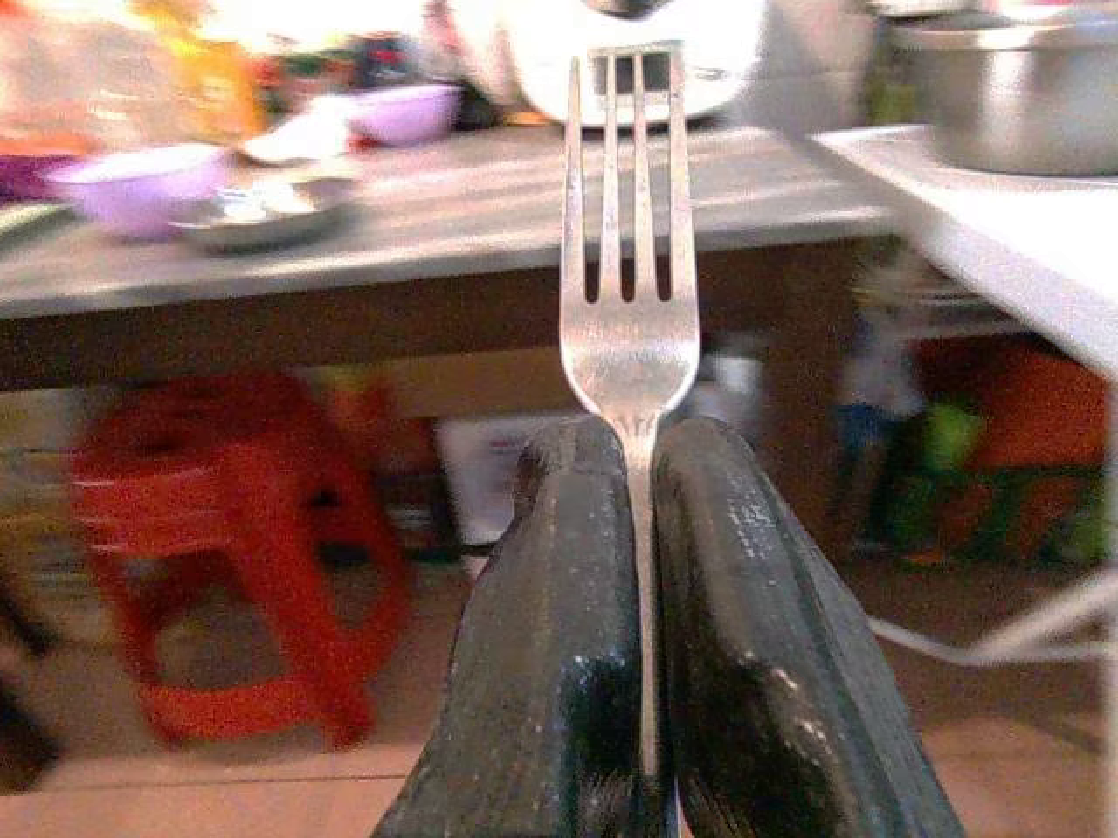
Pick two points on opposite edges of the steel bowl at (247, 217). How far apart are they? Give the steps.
Actual size ≈ 14.2 cm
Edges: (180, 231), (351, 197)
Apparent size = √((351 - 180)² + (231 - 197)²) = 174 px
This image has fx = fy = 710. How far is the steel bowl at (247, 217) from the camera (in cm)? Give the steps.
Distance = focal length × actual size / apparent size = 710 × 14.2 / 174 = 57.9 cm
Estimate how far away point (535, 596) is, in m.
0.06
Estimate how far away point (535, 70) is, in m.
0.85
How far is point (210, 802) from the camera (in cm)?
92.1
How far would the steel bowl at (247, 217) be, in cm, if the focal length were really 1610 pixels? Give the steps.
Distance = focal length × actual size / apparent size = 1610 × 14.2 / 174 = 131.4 cm
